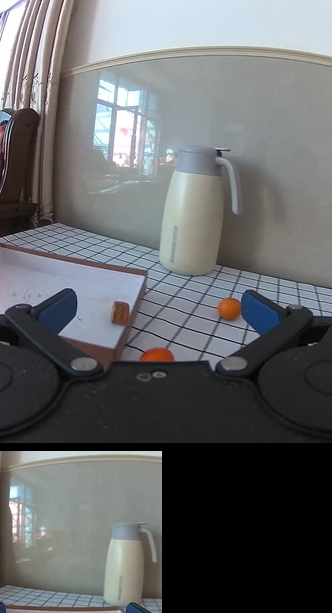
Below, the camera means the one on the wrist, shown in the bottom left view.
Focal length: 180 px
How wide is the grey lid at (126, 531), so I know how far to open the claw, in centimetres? about 5.5 centimetres
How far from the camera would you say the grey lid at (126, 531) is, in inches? about 21.7 inches
